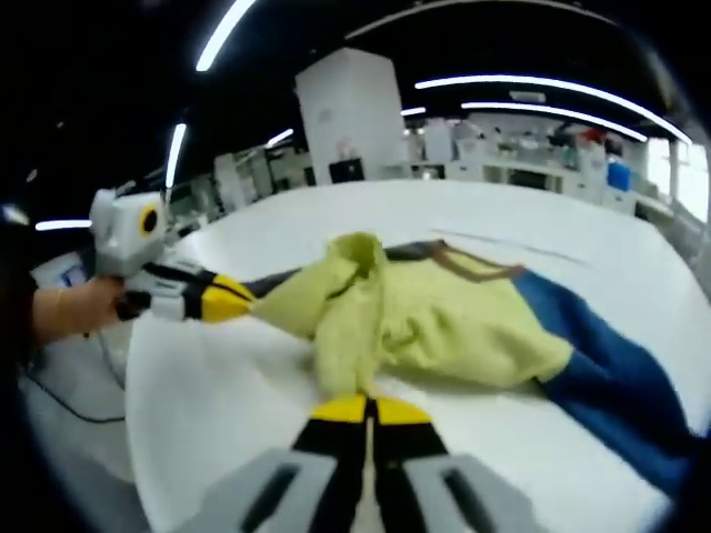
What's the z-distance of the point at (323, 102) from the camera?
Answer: Roughly 2.312 meters
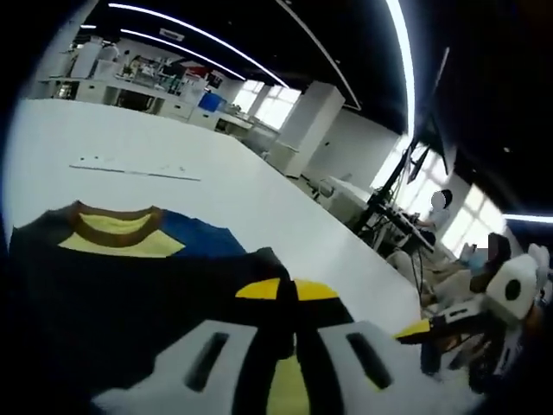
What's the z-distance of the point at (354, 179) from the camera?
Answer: Roughly 4.690 meters
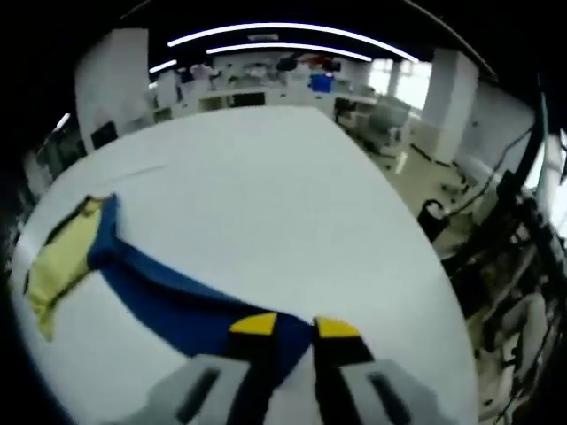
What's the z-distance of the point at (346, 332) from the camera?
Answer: Roughly 0.086 meters
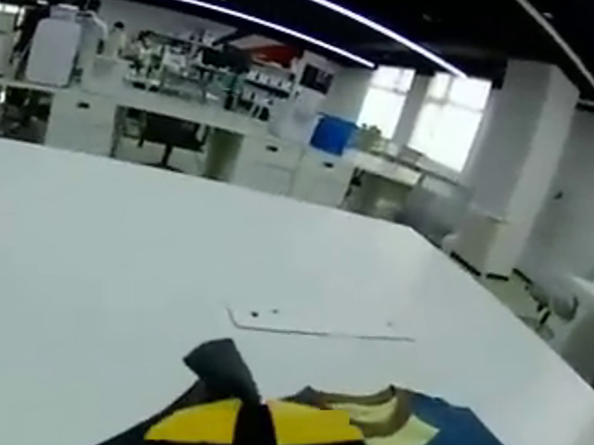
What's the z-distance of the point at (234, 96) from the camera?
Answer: Roughly 5.757 meters
